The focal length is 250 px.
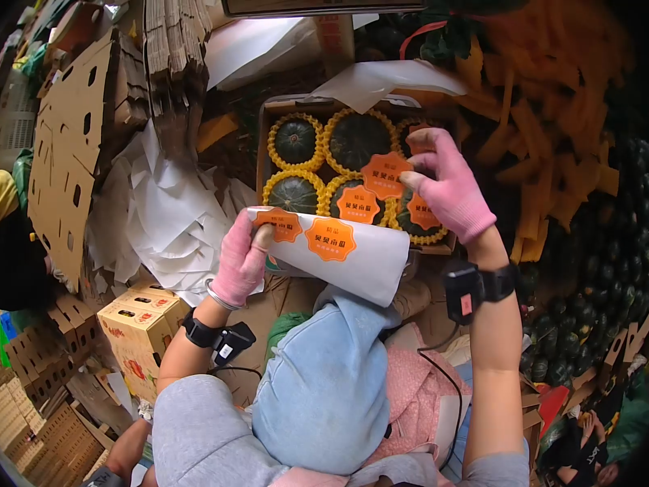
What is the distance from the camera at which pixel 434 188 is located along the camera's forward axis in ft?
0.770

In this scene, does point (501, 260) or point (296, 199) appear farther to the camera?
point (296, 199)

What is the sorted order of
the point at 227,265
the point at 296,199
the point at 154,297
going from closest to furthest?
the point at 227,265, the point at 296,199, the point at 154,297

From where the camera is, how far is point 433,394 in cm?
40.7

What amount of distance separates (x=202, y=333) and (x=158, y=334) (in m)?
0.243

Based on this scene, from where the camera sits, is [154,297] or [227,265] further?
[154,297]

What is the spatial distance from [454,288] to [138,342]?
1.950 ft

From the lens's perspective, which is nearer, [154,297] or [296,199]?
[296,199]

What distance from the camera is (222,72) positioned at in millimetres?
282

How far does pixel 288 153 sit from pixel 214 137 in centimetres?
25.0

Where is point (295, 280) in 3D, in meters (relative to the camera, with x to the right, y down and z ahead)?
(-0.068, 0.088, 0.585)

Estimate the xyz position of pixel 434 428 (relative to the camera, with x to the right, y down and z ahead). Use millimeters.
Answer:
(216, 348, 342)

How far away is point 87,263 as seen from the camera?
61.8 centimetres

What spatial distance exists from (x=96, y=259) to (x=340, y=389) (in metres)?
0.912

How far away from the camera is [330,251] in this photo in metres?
0.302

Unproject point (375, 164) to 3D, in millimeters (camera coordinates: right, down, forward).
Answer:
(59, -90, 272)

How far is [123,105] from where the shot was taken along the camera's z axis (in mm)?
353

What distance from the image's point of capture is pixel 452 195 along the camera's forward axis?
0.221 m

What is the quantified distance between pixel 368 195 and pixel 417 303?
286mm

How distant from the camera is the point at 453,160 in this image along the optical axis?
0.223 m

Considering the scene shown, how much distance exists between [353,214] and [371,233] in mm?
70

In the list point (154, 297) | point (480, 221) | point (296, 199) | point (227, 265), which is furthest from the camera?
point (154, 297)

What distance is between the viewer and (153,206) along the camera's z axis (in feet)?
1.682
